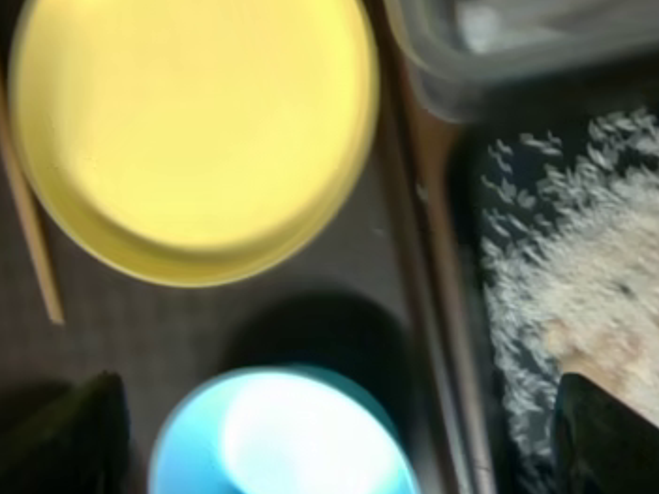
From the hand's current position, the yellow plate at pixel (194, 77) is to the left.
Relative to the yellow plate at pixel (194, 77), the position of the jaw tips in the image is lower.
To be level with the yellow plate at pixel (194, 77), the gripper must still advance 0.230 m.
